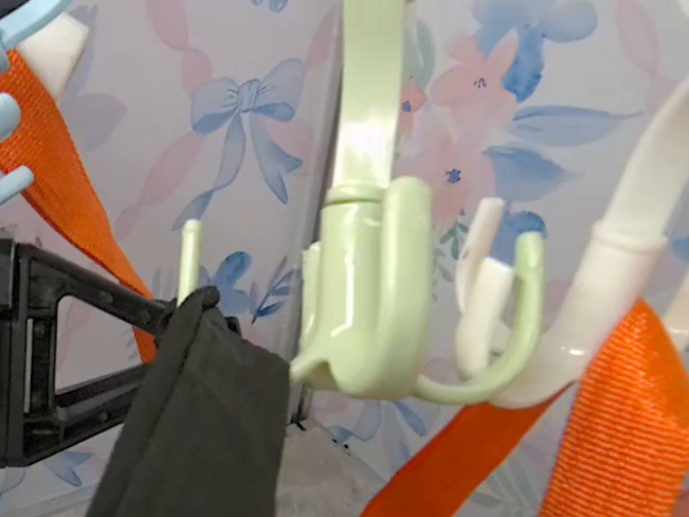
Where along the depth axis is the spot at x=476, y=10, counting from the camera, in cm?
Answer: Approx. 76.5 cm.
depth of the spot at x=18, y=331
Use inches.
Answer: Approx. 7.6 in.
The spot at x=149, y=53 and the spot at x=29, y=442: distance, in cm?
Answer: Approx. 53.7 cm.
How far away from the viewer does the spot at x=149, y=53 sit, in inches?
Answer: Approx. 26.6 in.
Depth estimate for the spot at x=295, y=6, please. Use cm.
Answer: Approx. 78.0 cm.
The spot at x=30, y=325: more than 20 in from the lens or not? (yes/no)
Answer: No.
